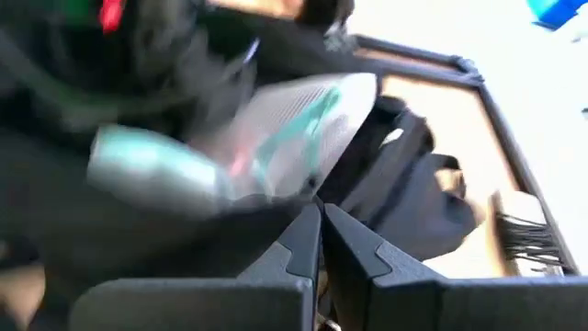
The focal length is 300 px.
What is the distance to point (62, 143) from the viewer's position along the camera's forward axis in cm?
22.7

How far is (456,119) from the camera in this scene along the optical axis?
0.524 metres

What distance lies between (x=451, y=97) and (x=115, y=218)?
0.562 m

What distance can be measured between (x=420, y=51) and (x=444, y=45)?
89 mm

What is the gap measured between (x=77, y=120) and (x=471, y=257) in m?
0.470

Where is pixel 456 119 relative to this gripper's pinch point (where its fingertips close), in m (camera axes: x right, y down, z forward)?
(0.276, -0.103, 0.416)

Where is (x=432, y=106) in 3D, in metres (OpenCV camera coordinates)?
(0.241, -0.106, 0.519)

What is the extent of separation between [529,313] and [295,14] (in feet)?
1.603

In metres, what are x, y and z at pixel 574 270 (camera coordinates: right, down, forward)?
(0.413, 0.153, 0.435)

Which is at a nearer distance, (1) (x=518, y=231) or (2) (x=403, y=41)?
(1) (x=518, y=231)

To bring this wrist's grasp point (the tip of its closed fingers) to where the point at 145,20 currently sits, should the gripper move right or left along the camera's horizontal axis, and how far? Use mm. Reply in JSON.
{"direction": "left", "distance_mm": 118}

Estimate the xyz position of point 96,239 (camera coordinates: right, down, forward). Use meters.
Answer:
(-0.144, 0.053, 0.214)

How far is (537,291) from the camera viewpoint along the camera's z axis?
0.035 m

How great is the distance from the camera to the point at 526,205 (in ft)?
1.484

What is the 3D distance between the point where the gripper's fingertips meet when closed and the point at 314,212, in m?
0.015

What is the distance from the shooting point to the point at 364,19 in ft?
1.880

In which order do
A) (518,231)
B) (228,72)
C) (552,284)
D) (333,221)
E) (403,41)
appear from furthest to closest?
(403,41), (518,231), (228,72), (333,221), (552,284)

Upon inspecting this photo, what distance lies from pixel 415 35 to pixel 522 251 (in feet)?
1.431

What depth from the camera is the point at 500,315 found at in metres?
0.036

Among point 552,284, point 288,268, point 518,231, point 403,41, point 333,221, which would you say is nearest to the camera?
point 552,284

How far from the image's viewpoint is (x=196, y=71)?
23.3cm

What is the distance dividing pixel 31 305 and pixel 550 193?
709mm

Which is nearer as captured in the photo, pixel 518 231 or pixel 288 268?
pixel 288 268

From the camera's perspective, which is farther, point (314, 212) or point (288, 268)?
point (314, 212)

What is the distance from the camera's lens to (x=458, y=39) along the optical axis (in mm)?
650

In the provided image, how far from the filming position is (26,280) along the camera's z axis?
0.796 feet

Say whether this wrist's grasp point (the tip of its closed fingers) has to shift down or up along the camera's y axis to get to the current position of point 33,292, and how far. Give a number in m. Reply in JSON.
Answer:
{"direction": "down", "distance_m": 0.085}
